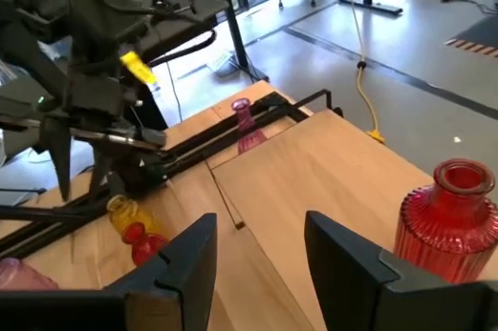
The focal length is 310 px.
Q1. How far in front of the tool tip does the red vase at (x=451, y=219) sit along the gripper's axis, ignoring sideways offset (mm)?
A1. 75 millimetres.

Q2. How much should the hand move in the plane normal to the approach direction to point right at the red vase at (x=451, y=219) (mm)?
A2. Right by 127 millimetres and down by 41 millimetres.

